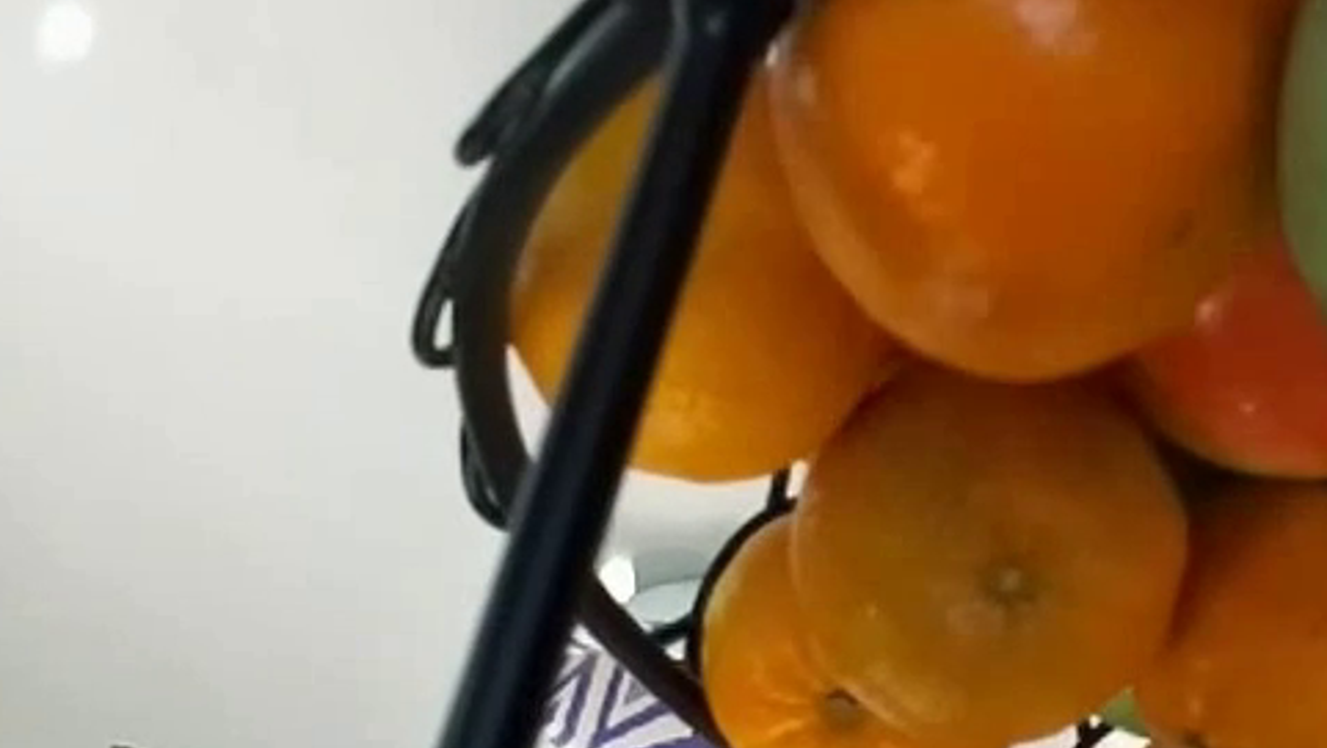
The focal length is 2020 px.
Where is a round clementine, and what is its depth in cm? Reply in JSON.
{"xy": [994, 509], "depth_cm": 26.7}
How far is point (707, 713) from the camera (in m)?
0.341
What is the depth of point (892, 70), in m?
0.179
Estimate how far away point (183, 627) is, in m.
0.758
